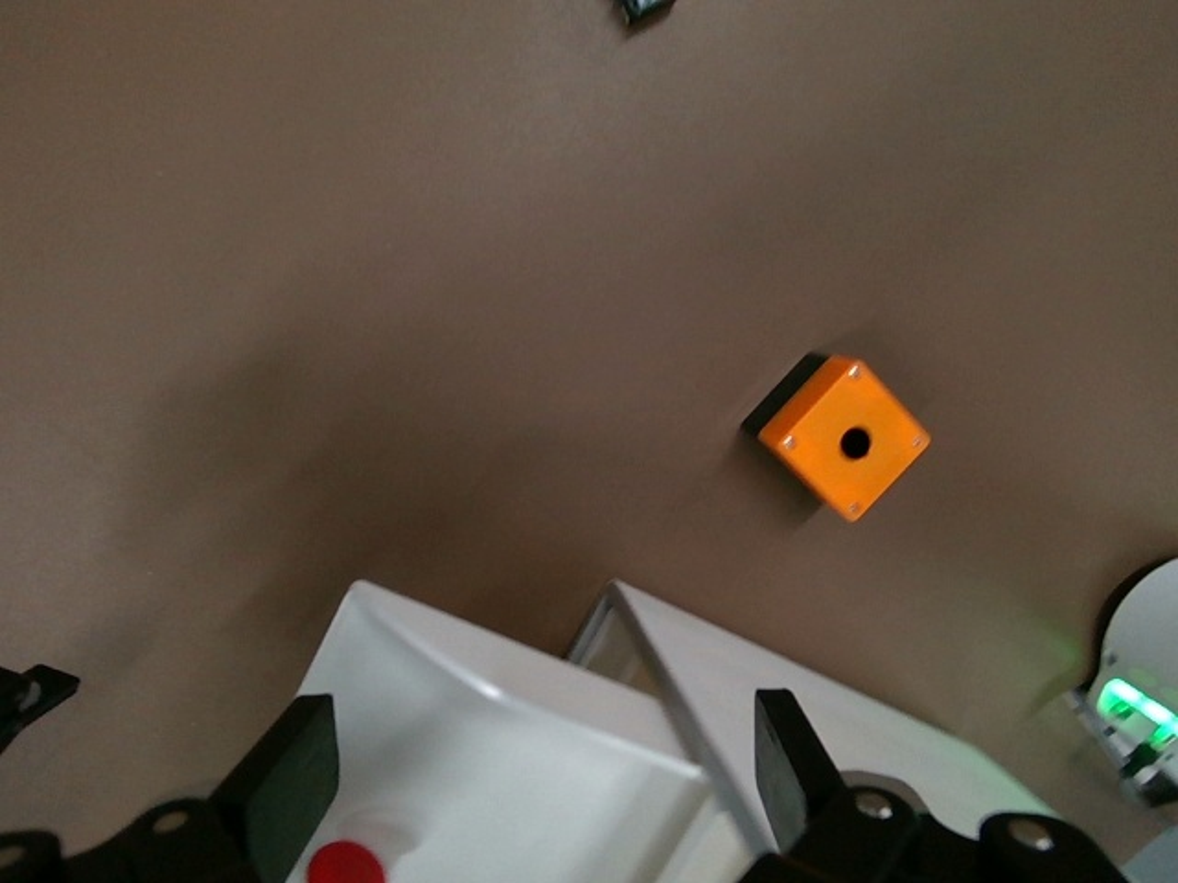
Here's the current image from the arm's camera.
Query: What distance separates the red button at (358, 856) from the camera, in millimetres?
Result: That's 339 mm.
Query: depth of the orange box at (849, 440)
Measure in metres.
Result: I'd estimate 0.448 m.
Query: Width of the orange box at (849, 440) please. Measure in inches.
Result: 3.8 in wide.
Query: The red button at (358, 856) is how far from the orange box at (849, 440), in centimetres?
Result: Looks like 35.7 cm.
